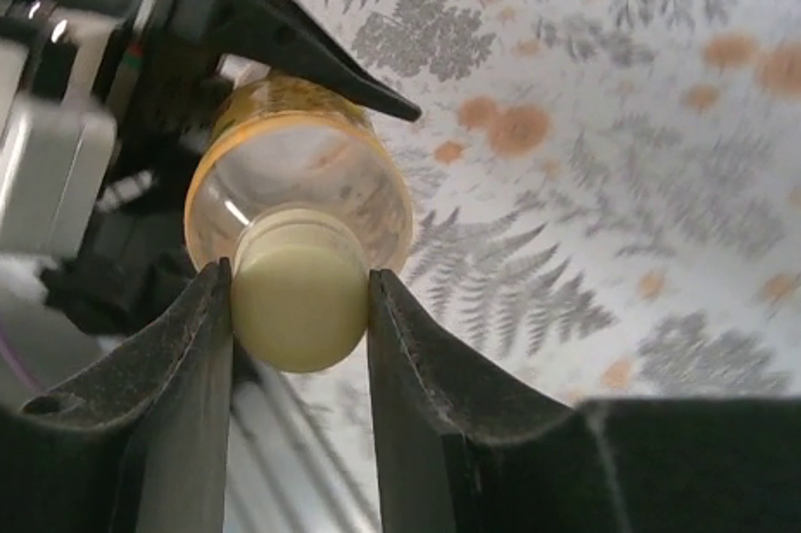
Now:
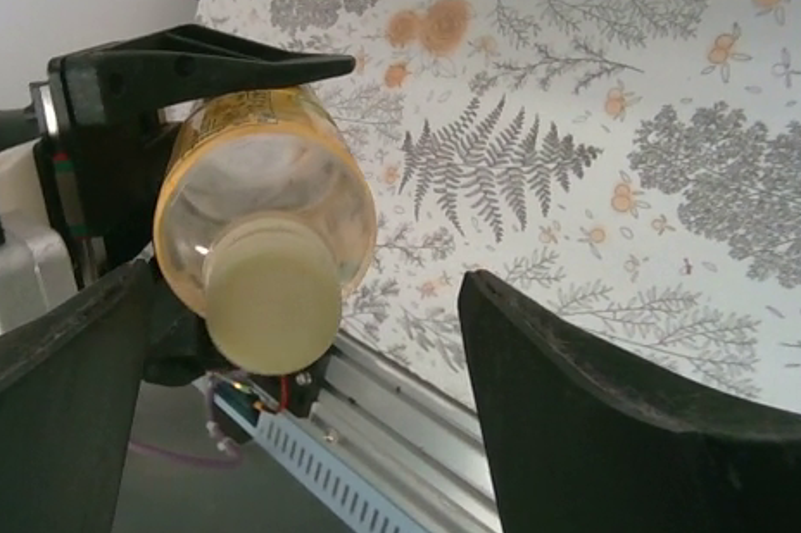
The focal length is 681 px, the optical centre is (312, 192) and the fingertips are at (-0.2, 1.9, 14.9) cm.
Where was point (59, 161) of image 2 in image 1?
[131, 54]
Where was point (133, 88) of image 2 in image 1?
[235, 28]
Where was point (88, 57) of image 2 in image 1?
out of view
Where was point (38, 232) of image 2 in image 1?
[95, 110]
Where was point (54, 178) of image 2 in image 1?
[116, 67]
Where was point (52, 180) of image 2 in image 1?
[113, 67]
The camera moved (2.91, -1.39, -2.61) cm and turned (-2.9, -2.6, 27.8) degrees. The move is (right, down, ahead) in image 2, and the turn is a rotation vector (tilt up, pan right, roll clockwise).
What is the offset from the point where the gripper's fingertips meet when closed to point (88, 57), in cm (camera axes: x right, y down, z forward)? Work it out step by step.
In image 1: out of view, so can't triangulate
Estimated depth ≈ 22.5 cm
Right of the camera = (x − centre x) × depth / focal length = (88 − 312) × 22.5 / 681 = -7.4 cm
Down from the camera = (y − centre y) × depth / focal length = (57 − 192) × 22.5 / 681 = -4.5 cm
From the fingertips = (right, down, depth) − fingertips = (-7.4, -4.5, 22.5) − (-0.2, 1.9, 14.9) = (-7.2, -6.4, 7.6) cm
Between the fingers? no
